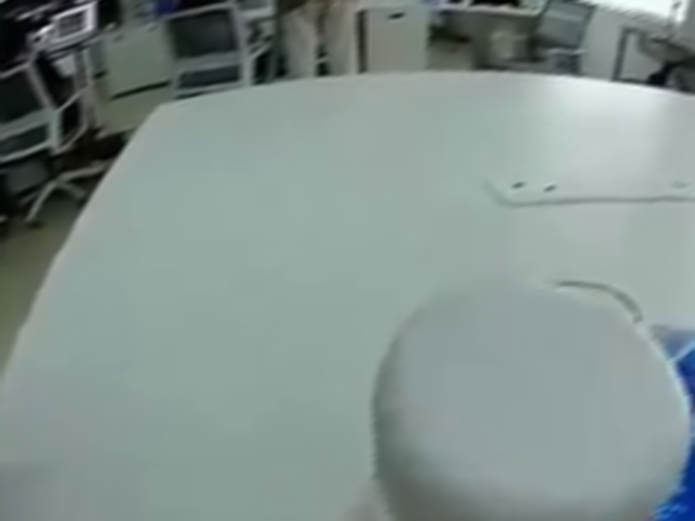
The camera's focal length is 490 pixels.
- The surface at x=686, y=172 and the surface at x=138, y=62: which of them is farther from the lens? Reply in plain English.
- the surface at x=138, y=62
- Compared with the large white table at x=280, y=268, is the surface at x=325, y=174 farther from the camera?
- Yes
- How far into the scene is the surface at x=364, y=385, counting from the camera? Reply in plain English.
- About 10.4 inches from the camera.
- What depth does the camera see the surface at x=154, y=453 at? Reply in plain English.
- Close to 9.2 inches.
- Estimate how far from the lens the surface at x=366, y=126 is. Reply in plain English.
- The camera is 25.1 inches from the surface at x=366, y=126.
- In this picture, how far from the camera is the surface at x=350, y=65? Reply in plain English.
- Roughly 99.2 inches.
